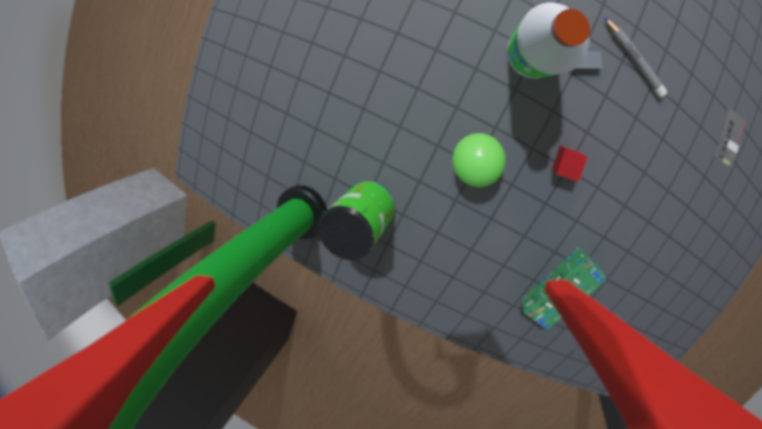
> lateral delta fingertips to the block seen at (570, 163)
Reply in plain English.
Should be 22.1 cm right.
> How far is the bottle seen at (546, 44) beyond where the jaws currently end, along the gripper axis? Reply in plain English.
About 17.4 cm along the axis.
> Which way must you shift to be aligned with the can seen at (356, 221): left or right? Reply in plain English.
My answer: left.
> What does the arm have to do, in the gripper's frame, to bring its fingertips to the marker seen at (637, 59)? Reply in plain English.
Go 31.9 cm right, 13.5 cm up and 27.0 cm forward.
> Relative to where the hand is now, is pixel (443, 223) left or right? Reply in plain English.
Right, as far as I can tell.
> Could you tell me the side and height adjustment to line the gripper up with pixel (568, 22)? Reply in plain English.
Shift 13.4 cm right and 12.4 cm up.
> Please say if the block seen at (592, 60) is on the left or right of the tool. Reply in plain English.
Right, as far as I can tell.
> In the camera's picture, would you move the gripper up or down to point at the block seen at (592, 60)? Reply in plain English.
It has to go up to point at the block seen at (592, 60).
